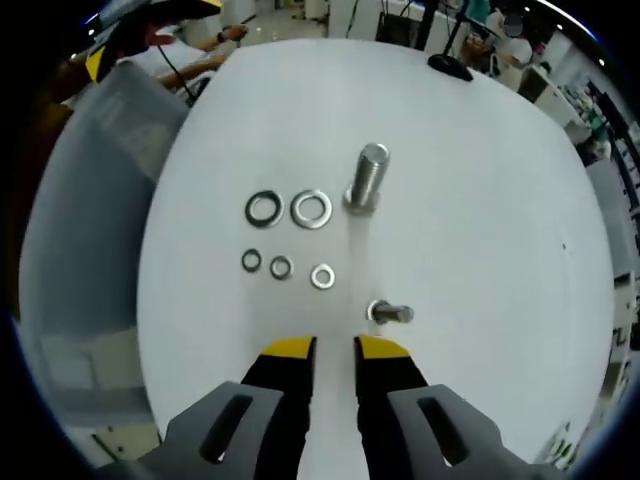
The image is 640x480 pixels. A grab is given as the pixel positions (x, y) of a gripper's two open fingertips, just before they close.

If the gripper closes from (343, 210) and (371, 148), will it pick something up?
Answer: Yes

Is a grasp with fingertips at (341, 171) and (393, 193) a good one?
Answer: Yes

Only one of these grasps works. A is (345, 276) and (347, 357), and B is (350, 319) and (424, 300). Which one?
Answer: B

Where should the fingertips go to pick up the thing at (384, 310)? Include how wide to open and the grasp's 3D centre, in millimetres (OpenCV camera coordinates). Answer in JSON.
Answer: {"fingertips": [[380, 288], [399, 336]], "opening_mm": 35, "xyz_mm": [40, 44, 128]}

